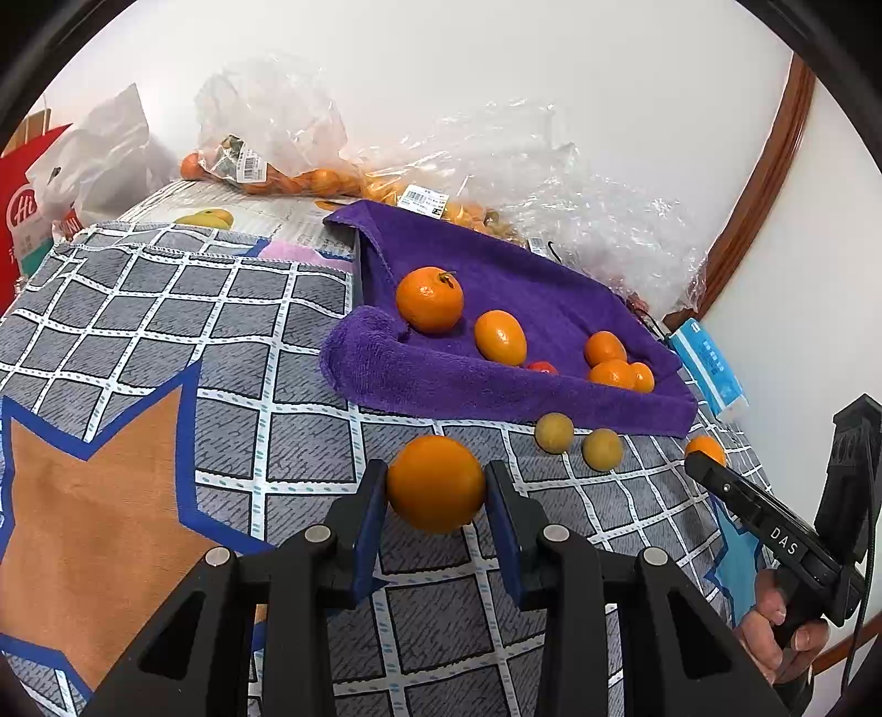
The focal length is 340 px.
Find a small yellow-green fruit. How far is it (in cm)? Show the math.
Location: (555, 427)
Edge pixels: (554, 412), (554, 453)
Size in pixels = 453 − 412 = 41 px
True size ≈ 2.4 cm
Distance = focal length × true size / size in pixels = 340 × 2.4 / 41 = 19.9 cm
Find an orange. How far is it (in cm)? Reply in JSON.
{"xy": [433, 479], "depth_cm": 10.3}
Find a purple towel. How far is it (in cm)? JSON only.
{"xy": [381, 364], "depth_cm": 14.6}
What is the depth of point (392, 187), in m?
0.368
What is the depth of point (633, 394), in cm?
21.2
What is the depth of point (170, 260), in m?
0.174
